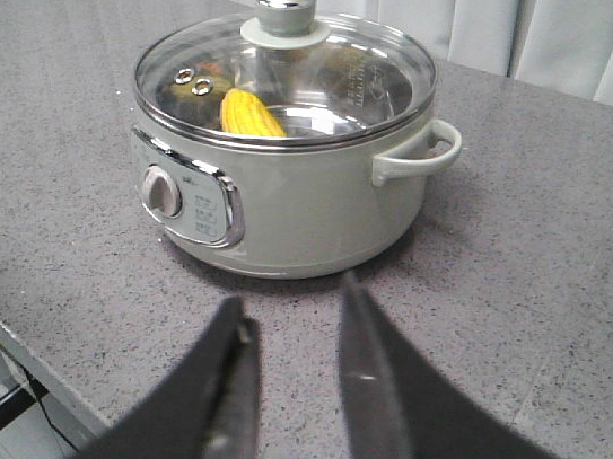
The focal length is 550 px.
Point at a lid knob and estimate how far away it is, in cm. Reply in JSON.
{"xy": [283, 8], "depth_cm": 39.8}
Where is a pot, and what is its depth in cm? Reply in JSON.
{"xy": [304, 203], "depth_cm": 37.3}
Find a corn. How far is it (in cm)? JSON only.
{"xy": [243, 113], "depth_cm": 47.6}
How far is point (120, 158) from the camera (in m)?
0.59
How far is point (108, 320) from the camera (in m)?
0.41
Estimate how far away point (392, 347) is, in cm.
8.8
